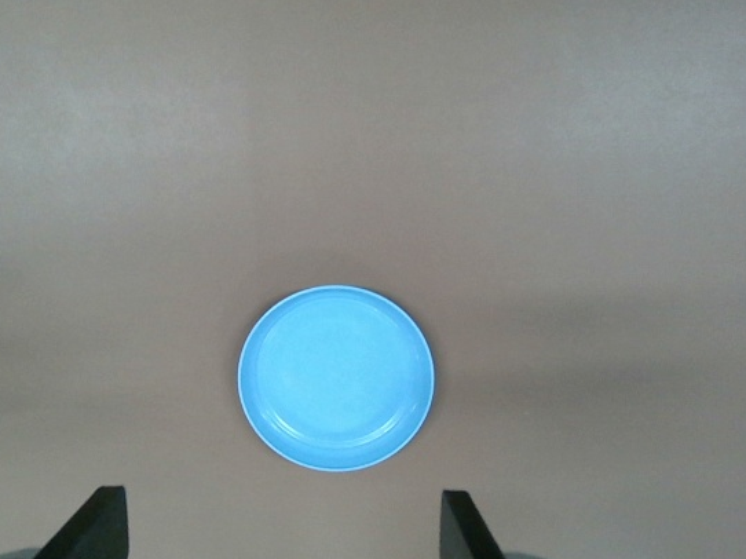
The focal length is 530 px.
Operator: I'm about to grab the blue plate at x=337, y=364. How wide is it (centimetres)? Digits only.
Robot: 19.7
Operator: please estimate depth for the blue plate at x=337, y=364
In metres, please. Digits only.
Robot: 0.550
